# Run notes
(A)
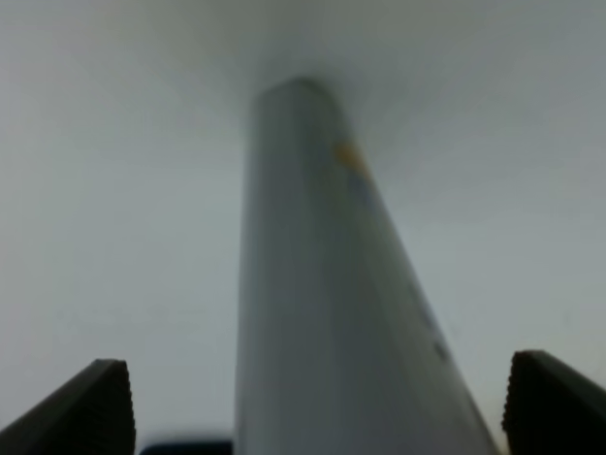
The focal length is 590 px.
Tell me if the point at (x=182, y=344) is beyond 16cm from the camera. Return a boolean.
True
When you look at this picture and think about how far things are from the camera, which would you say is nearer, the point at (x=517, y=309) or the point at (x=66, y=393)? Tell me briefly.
Should be the point at (x=66, y=393).
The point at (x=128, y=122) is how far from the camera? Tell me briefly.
Estimated at 16.9cm.
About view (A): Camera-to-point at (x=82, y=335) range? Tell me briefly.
Its depth is about 20.0cm.
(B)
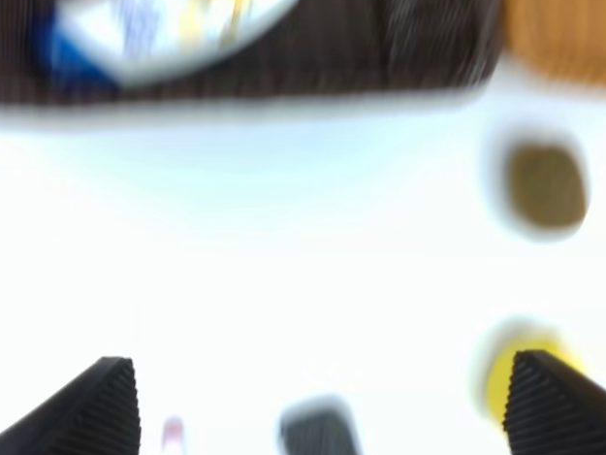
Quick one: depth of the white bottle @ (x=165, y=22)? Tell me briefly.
The depth is 34.5cm.
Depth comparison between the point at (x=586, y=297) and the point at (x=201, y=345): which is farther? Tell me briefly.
Farther: the point at (x=586, y=297)
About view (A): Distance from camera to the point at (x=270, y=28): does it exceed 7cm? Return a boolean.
True
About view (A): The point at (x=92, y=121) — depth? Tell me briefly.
The depth is 16.8cm.
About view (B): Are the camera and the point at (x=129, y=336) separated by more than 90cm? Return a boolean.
False
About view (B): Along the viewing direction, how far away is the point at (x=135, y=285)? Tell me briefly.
Approximately 37.3cm.
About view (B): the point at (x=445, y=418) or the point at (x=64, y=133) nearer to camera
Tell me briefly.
The point at (x=64, y=133), I think.
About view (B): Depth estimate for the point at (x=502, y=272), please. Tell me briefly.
Roughly 44.5cm from the viewpoint.
